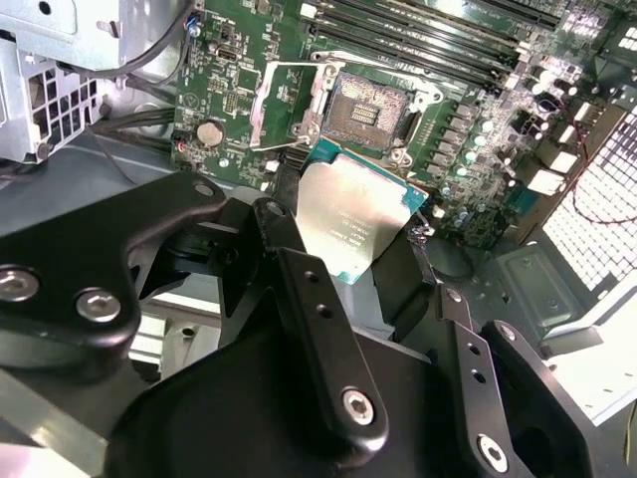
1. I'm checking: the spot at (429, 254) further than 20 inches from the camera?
no
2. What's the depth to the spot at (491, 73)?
The spot at (491, 73) has a depth from the camera of 28.0 centimetres.
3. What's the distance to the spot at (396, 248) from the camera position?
Seen from the camera, the spot at (396, 248) lies at a depth of 14.3 centimetres.
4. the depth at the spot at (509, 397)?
The spot at (509, 397) is at a depth of 10.1 centimetres.
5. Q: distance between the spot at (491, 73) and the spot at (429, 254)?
The segment joining the spot at (491, 73) and the spot at (429, 254) has a length of 15.1 centimetres.
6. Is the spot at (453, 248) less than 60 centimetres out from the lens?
yes
